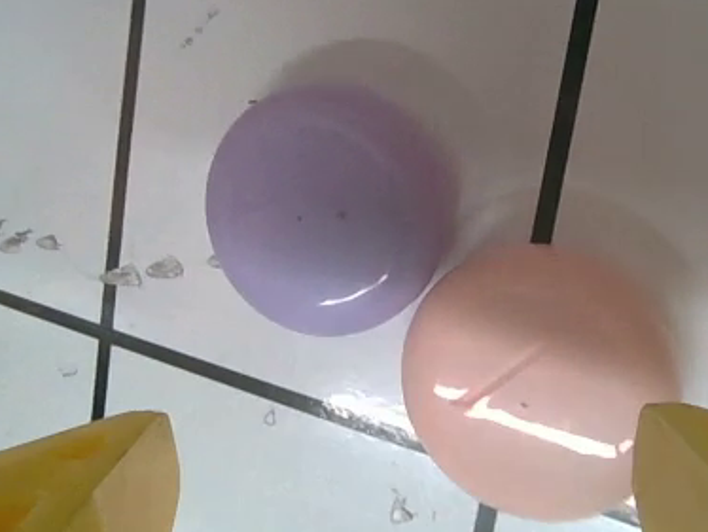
Q1. How does the arm need to move the fingertips, in the gripper frame, to reach the lilac disc at (332, 190)? Give it in cm. Round it. Spell it out.
A1. one centimetre left, one centimetre up, five centimetres forward

Q2. Would lining up on the pale pink round case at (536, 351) mean heading right? Reply YES or NO.
A2. YES

Q3. Project the fingertip-to-pale pink round case vector onto the approach axis: how long is it? Give it in cm. Round it. Spell it out.
A3. four centimetres

